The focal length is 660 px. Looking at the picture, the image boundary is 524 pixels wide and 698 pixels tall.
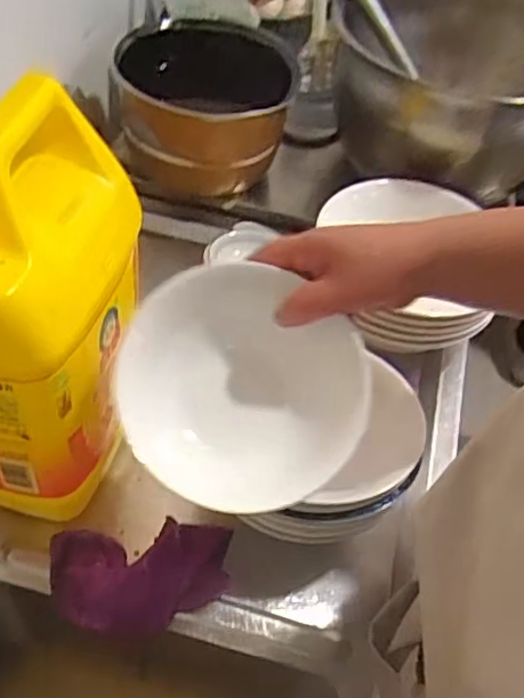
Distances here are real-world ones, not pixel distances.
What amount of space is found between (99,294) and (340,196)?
360mm

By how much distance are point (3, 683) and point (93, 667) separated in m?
0.09

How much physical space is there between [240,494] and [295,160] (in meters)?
0.61

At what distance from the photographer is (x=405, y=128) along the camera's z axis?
2.546 ft

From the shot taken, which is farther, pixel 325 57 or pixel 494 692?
pixel 325 57

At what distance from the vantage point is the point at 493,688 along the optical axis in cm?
23.6

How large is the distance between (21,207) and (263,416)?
21.4 centimetres

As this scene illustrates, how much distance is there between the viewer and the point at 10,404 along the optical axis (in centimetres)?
43.1

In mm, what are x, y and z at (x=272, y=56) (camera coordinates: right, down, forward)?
(3, -330, 904)

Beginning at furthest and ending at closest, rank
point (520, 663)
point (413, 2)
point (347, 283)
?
point (413, 2), point (347, 283), point (520, 663)

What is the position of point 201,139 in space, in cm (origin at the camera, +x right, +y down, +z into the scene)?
(-7.1, -21.1, 77.8)

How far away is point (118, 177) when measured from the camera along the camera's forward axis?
1.592 ft

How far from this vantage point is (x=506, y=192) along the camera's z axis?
0.85 m

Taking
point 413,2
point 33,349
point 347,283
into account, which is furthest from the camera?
point 413,2

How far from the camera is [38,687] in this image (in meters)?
0.55

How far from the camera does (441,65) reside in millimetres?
931

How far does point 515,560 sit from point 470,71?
0.80 metres

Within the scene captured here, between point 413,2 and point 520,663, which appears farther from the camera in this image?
point 413,2

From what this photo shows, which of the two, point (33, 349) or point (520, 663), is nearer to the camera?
point (520, 663)

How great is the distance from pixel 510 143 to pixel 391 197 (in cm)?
13.6

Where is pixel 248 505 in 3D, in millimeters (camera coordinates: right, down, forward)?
(-10, 106, 432)

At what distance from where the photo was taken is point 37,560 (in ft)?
1.69

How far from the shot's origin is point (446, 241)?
0.46 m
